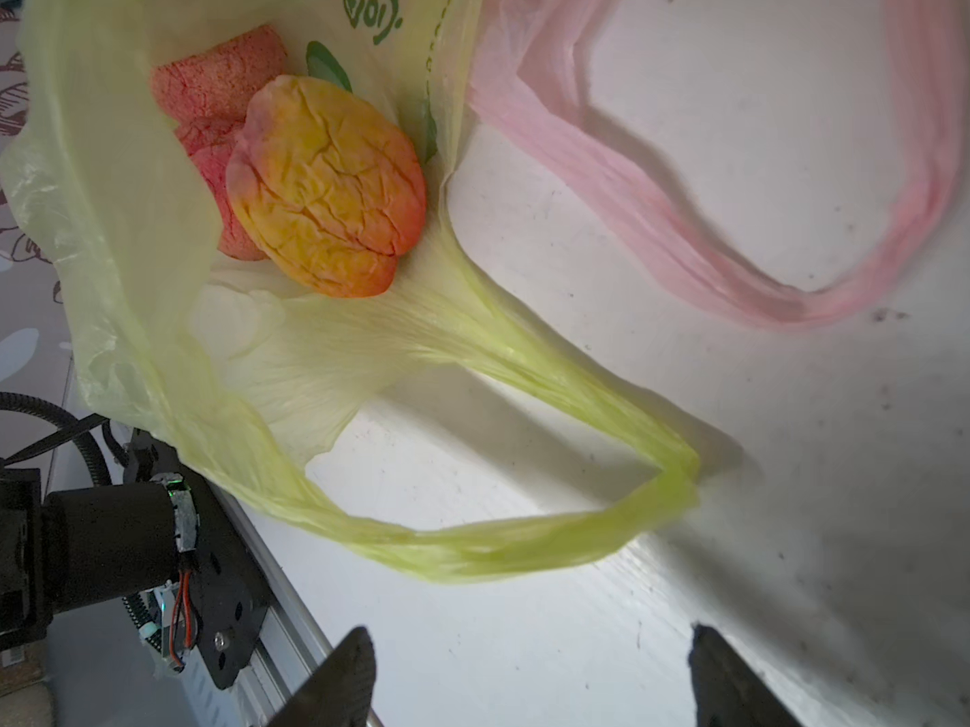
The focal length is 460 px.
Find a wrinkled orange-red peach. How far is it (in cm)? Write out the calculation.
Position in the image: (324, 170)
Edge pixels: (280, 267), (371, 105)
Size in pixels = √((371 − 280)² + (267 − 105)²) = 186 px
True size ≈ 6.3 cm
Depth = focal length × true size ÷ size in pixels = 460 × 6.3 ÷ 186 = 15.6 cm
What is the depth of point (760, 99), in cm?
12.5
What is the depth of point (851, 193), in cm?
11.4
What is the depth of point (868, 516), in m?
0.11
